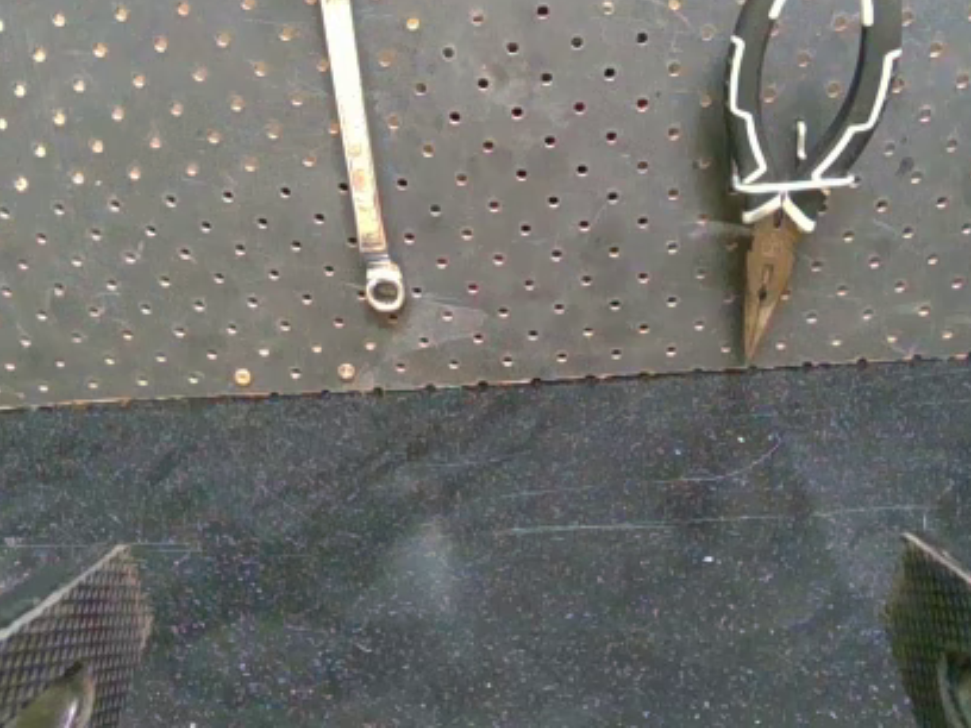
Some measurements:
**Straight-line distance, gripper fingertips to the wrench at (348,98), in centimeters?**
It measures 25.8 cm.

